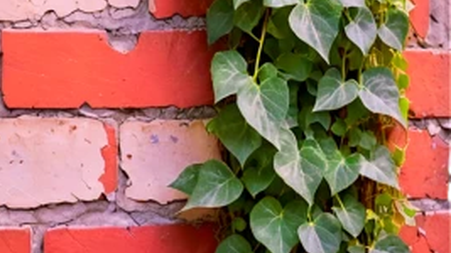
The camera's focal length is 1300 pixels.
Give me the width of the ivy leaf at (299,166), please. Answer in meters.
0.049m.
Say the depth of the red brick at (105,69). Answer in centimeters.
132.9cm.
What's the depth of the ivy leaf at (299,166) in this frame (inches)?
50.8in.
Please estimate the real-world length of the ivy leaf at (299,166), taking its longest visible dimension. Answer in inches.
2.9in.
